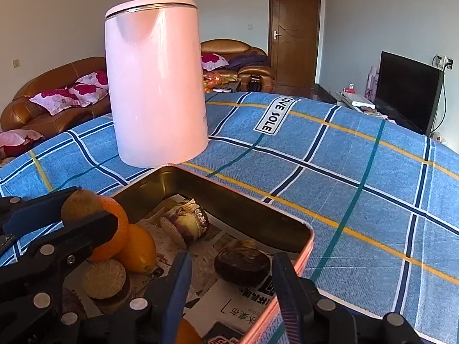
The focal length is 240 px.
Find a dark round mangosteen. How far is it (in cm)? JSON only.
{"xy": [243, 265], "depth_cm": 15.7}
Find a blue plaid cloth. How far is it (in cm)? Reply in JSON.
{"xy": [403, 220], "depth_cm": 21.5}
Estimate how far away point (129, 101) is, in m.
0.26
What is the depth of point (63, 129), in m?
1.47
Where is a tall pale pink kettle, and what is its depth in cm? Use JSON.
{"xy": [157, 84], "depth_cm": 24.6}
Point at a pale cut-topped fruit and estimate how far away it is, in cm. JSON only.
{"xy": [188, 220], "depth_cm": 18.1}
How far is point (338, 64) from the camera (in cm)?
282.8
